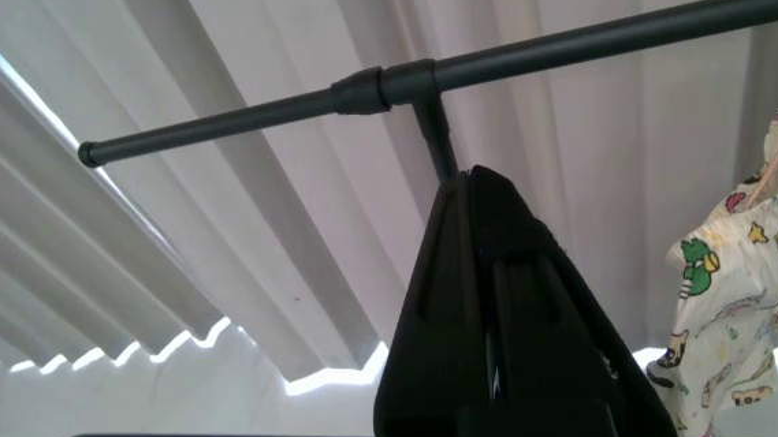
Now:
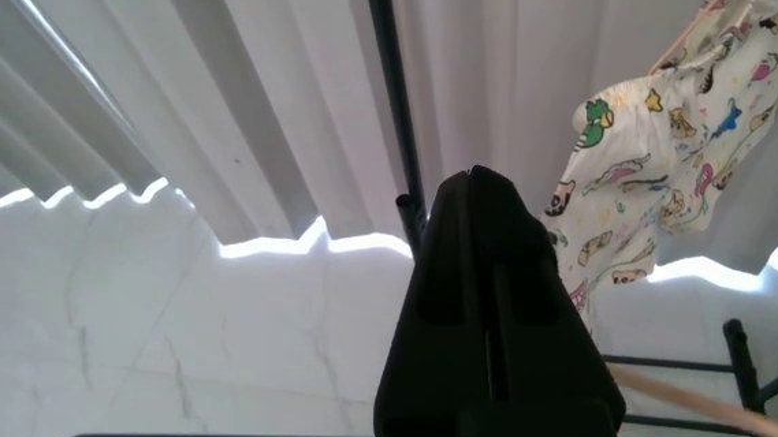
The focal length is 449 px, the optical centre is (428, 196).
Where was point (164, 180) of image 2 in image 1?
[227, 320]
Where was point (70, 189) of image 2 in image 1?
[137, 344]
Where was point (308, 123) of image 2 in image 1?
[362, 252]
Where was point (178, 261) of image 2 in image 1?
[244, 406]
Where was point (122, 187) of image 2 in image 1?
[187, 334]
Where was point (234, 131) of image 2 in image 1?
[292, 270]
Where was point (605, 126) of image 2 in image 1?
[711, 270]
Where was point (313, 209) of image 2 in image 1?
[374, 335]
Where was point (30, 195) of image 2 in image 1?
[102, 354]
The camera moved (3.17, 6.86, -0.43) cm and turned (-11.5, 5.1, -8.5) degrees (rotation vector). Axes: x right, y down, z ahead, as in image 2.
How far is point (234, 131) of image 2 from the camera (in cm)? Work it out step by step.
Same point in image 1: (292, 270)
Lens distortion: small
Corrected for the turn = (292, 270) rotated by (11.5, -5.1, 8.5) degrees = (245, 156)
Shift in y = 156 − 131 = 25 px
Pixels from centre = 156 − 196 = -40 px
Depth = (focal length × move down − pixels from centre × move ahead) ÷ shift = (449 × 6.86 − (-40) × (-0.43)) ÷ 25 = (3080.14 − 17.2) ÷ 25 = 3062.94 ÷ 25 = 122.5 cm
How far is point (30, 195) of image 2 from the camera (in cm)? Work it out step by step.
Same point in image 1: (102, 354)
Lens distortion: small
Corrected for the turn = (102, 354) rotated by (11.5, -5.1, 8.5) degrees = (37, 213)
Shift in y = 213 − 195 = 18 px
Pixels from centre = 213 − 196 = 17 px
Depth = (focal length × move down − pixels from centre × move ahead) ÷ shift = (449 × 6.86 − 17 × (-0.43)) ÷ 18 = (3080.14 − (-7.31)) ÷ 18 = 3087.45 ÷ 18 = 171.5 cm
